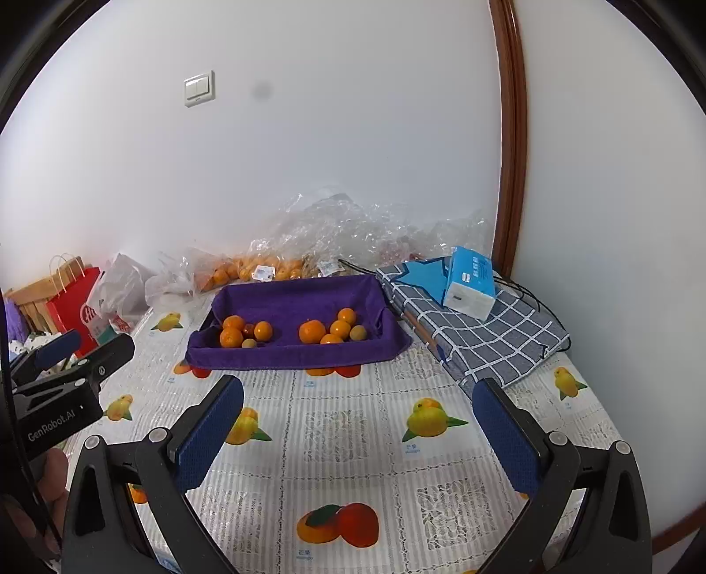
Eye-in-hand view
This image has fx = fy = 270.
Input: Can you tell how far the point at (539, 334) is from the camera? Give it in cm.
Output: I'd say 38.7 cm.
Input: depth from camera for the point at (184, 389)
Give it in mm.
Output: Roughly 356 mm.
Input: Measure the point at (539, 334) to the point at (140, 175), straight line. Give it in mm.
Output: Approximately 1045 mm.
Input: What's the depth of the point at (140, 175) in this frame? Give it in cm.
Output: 53.6 cm.
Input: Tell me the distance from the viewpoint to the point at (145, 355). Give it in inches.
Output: About 16.2 in.
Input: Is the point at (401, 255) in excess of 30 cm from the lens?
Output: yes
